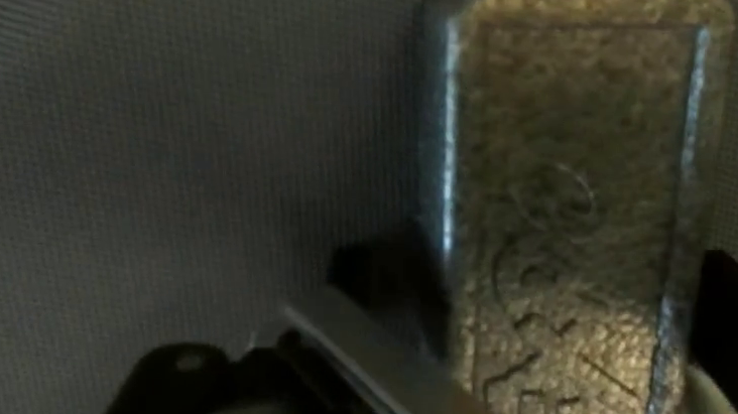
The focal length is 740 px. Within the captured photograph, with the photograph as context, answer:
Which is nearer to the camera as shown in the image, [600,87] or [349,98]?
[600,87]

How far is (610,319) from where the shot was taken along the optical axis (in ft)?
0.436

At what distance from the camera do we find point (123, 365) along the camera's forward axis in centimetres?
17.3

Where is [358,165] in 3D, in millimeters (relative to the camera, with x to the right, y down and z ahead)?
(-2, -9, 163)

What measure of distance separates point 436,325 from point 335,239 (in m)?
0.041

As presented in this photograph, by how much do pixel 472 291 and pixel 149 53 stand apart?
0.269 ft

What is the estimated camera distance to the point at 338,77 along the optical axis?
156mm

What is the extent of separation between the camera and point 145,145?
0.524 ft

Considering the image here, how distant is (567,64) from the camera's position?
4.68 inches

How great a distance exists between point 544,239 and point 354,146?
52mm

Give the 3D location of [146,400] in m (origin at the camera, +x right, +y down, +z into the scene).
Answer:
(-0.029, 0.026, 0.100)

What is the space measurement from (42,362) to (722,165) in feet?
0.528

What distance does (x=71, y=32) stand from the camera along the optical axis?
15.1 centimetres

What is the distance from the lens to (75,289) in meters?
0.168

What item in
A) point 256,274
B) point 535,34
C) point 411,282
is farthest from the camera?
point 256,274

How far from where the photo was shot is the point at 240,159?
162mm

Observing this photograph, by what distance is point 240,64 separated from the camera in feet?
0.508

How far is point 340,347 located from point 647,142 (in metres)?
0.061

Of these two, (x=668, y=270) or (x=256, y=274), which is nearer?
(x=668, y=270)

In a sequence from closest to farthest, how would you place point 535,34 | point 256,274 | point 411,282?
1. point 535,34
2. point 411,282
3. point 256,274

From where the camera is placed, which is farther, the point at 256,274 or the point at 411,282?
the point at 256,274

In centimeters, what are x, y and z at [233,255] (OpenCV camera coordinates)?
(-3.1, 1.1, 16.9)
